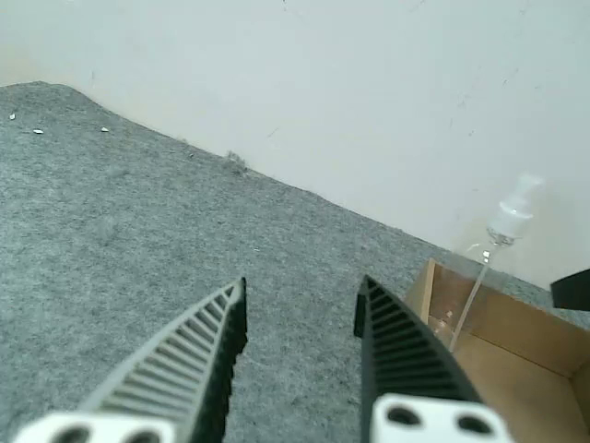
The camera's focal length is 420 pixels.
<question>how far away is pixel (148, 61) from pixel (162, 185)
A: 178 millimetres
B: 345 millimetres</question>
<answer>A: 178 millimetres</answer>
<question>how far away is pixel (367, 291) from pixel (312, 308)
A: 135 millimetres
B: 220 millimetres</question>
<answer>B: 220 millimetres</answer>
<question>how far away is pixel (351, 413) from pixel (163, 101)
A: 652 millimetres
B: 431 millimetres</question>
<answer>B: 431 millimetres</answer>
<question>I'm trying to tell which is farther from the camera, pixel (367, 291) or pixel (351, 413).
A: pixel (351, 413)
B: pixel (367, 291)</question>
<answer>A: pixel (351, 413)</answer>
